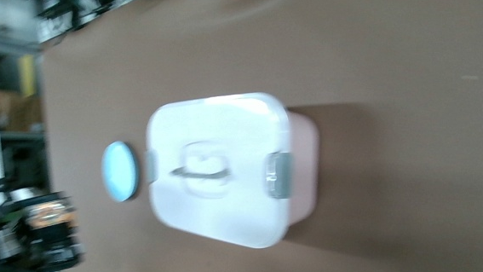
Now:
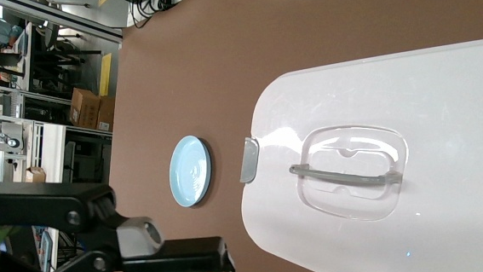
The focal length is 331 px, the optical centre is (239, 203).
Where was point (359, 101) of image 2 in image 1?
[204, 126]
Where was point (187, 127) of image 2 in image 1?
[113, 134]
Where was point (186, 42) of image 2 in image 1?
[100, 60]
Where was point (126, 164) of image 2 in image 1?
[66, 168]
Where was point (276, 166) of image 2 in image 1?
[168, 169]
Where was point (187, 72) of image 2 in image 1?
[106, 87]
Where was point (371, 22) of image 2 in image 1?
[226, 55]
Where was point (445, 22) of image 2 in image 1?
[265, 60]
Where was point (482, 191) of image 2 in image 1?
[261, 176]
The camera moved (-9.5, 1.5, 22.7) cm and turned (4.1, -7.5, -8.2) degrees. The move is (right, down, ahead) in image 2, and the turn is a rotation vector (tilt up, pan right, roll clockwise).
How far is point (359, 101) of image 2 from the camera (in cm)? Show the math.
Same point in image 1: (204, 126)
Lens distortion: small
With the camera's turn undone = (204, 126) rotated by (-4.1, 7.5, 8.2) degrees = (257, 150)
Disparity in x = 257 − 359 = -102 px
Pixels from centre = 257 − 239 = 18 px
Depth = (focal length × move right − pixels from centre × move ahead) ÷ disparity = (331 × (-9.5) − 18 × 22.7) ÷ (-102) = (-3144.5 − 408.6) ÷ (-102) = -3553.1 ÷ (-102) = 34.8 cm
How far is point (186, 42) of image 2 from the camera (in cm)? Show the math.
Same point in image 1: (100, 60)
Lens distortion: small
With the camera's turn undone = (100, 60) rotated by (-4.1, 7.5, 8.2) degrees = (170, 78)
Disparity in y = 78 − 42 = 36 px
Pixels from centre = 78 − 203 = -125 px
Depth = (focal length × move down − pixels from centre × move ahead) ÷ disparity = (331 × 1.5 − (-125) × 22.7) ÷ 36 = (496.5 − (-2837.5)) ÷ 36 = 3334 ÷ 36 = 92.6 cm
